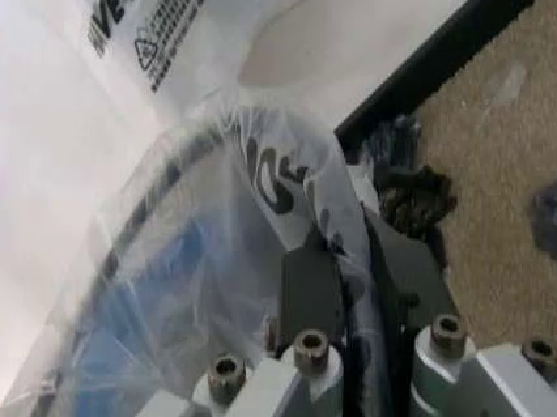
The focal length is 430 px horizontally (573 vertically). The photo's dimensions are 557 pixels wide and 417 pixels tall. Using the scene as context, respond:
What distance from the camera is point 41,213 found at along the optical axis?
0.517m

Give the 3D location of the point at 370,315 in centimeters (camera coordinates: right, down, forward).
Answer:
(2.3, 2.0, 10.6)

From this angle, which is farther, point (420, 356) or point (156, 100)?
point (156, 100)

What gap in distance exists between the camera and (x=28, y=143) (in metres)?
0.464

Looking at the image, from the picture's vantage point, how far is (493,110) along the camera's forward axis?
0.433 metres

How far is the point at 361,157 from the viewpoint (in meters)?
0.515

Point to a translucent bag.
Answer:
(145,310)

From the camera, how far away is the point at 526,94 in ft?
1.362

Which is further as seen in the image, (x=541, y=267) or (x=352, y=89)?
(x=352, y=89)

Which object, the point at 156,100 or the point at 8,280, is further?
the point at 8,280

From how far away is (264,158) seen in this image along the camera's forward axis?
0.444ft

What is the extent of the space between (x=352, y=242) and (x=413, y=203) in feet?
1.165

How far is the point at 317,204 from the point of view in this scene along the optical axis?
0.394ft

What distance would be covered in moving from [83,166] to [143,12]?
8.85 inches

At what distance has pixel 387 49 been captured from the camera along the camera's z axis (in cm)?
46.1

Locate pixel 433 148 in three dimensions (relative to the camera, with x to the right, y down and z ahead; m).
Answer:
(0.173, -0.050, 0.466)

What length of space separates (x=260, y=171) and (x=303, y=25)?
12.80 inches
